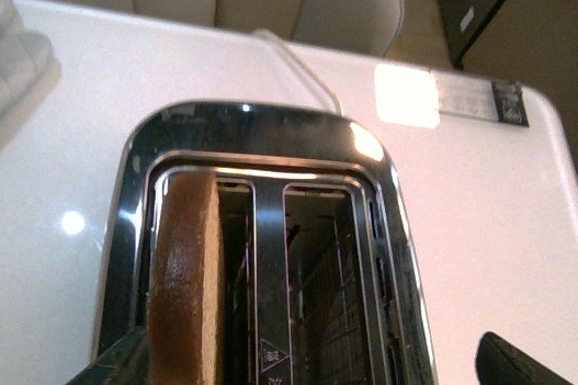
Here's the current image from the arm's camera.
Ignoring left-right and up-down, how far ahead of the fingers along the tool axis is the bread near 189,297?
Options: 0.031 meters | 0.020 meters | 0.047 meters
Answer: 0.047 meters
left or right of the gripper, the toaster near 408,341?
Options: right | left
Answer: right
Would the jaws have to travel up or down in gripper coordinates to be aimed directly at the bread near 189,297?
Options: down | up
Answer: down
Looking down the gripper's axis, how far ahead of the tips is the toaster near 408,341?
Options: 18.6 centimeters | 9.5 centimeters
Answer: 9.5 centimeters
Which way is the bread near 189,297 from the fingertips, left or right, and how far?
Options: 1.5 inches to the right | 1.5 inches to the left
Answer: 1.5 inches to the left
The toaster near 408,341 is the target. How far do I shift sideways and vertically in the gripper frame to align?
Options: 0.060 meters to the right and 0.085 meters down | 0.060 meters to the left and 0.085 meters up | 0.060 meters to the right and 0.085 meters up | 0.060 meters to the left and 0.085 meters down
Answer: 0.060 meters to the right and 0.085 meters down
